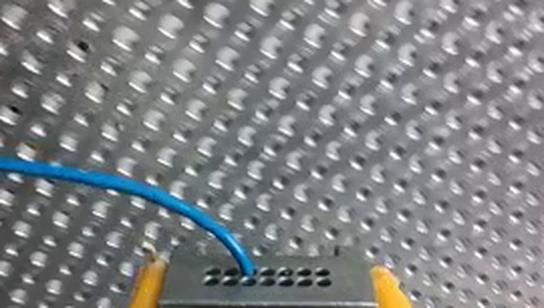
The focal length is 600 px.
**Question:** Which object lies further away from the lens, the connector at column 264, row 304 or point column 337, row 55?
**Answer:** Point column 337, row 55.

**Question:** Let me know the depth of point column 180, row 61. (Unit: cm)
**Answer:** Approximately 27.1cm.

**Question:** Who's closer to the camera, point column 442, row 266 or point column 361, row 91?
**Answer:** Point column 361, row 91.

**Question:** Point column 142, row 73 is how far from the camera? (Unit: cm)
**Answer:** Approximately 27.3cm.

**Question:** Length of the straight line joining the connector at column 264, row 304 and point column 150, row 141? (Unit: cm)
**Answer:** Approximately 18.2cm.

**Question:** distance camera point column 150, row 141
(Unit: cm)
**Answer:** Approximately 28.7cm.

